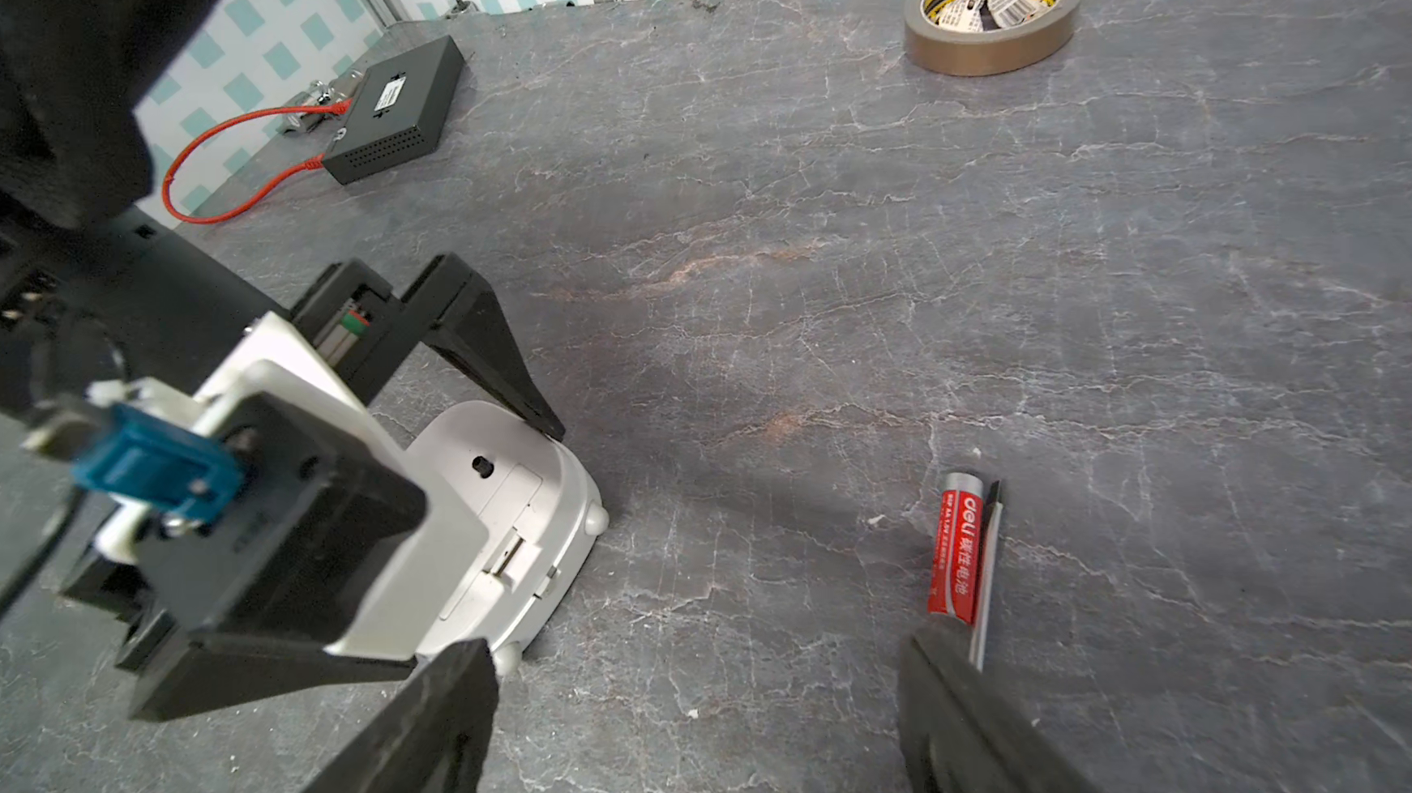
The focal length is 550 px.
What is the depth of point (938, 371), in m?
0.240
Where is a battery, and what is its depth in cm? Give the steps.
Position in the image: (956, 560)
Edges: (951, 615), (968, 474)
Size in pixels = √((968 − 951)² + (615 − 474)²) = 142 px
Physical size ≈ 4.7 cm
Distance = focal length × physical size ÷ size in pixels = 550 × 4.7 ÷ 142 = 18.2 cm
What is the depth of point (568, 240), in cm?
36.4
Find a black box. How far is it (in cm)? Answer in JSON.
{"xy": [393, 128], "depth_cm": 47.9}
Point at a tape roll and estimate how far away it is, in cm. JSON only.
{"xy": [944, 10], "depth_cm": 36.3}
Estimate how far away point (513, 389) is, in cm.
21.8
